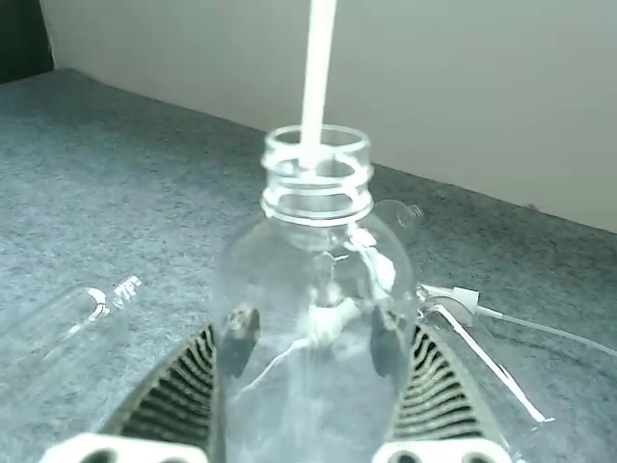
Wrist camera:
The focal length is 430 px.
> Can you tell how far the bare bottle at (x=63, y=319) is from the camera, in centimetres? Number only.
27.1
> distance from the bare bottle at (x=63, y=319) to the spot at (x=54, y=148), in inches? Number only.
10.6
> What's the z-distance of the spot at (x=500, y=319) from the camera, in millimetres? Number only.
304
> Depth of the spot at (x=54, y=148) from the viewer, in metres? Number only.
0.463
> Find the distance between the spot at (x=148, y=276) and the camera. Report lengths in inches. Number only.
12.2
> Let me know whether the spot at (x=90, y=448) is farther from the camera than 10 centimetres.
nope
